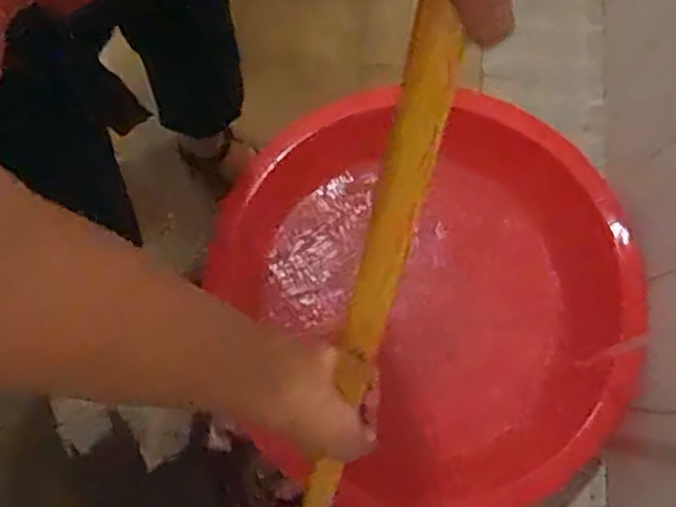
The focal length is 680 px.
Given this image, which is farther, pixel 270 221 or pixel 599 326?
pixel 270 221

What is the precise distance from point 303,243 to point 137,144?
0.356m

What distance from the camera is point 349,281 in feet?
4.030

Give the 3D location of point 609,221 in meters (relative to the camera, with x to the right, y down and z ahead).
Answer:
(0.457, -0.053, 1.121)

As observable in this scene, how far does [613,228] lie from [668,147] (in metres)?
0.242

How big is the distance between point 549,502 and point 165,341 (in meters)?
0.745

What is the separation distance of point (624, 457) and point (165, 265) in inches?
33.71

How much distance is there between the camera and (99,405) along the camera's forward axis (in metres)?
1.196

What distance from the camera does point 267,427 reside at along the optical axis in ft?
4.028

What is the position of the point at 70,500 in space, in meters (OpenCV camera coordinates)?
(-0.453, 0.417, 1.194)

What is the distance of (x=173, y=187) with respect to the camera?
127.4 cm

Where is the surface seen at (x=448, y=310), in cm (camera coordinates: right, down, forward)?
(20.4, 10.5, 125.4)

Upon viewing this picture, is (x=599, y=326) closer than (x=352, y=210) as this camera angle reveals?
Yes

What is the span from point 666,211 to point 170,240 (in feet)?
3.064

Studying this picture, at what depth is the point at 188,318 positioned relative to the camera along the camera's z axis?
4.105 feet

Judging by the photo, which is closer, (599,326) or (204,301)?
(599,326)

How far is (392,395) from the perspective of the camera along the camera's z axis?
3.865 feet

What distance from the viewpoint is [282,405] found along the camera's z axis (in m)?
1.224

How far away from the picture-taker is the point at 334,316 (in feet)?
4.006

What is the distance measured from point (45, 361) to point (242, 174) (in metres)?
0.467

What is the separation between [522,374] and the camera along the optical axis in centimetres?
117.4
